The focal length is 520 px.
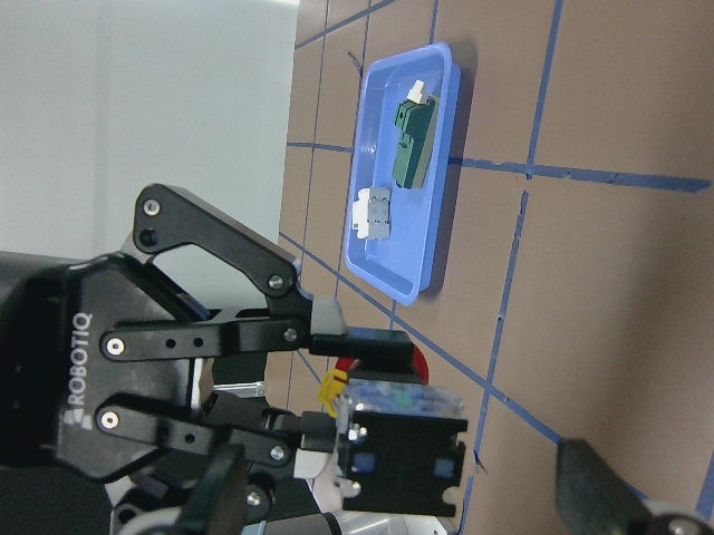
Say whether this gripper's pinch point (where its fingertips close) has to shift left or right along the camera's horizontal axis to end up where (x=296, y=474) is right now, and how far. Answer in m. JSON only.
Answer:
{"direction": "left", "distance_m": 0.035}

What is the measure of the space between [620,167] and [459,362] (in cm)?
29.7

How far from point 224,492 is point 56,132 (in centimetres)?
189.9

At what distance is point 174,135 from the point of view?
5.908 feet

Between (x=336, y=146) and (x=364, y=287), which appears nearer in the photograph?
(x=364, y=287)

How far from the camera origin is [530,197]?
521 mm

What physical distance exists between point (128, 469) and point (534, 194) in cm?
44.2

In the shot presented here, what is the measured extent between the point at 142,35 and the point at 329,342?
183.6 cm

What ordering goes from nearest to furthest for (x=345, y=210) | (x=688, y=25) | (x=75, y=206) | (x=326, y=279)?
(x=688, y=25) < (x=345, y=210) < (x=326, y=279) < (x=75, y=206)

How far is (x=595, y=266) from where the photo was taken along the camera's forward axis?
44.5 cm

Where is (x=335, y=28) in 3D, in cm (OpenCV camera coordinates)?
(-4.8, -48.3, 104.6)

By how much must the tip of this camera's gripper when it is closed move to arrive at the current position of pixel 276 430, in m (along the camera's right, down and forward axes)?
(-0.042, 0.002, 0.030)

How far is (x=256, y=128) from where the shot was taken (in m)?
1.881

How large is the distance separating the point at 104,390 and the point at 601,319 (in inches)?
15.37

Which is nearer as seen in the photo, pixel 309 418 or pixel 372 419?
pixel 372 419

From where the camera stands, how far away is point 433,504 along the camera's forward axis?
0.149 m

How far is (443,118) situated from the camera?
620 millimetres

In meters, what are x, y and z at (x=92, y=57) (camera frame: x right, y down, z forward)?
(-0.859, -0.677, 1.662)

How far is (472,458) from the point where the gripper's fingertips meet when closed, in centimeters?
48.2

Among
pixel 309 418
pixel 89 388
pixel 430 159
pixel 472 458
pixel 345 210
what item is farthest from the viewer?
pixel 345 210

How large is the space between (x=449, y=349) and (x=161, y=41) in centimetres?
156.1

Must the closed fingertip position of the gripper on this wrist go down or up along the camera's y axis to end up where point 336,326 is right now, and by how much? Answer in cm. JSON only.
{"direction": "up", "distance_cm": 3.6}

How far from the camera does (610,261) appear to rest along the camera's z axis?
43.1 centimetres

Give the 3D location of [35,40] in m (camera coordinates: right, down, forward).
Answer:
(-1.009, -0.707, 1.603)

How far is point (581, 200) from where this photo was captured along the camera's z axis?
18.14 inches

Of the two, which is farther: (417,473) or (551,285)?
(551,285)

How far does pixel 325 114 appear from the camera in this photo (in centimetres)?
108.9
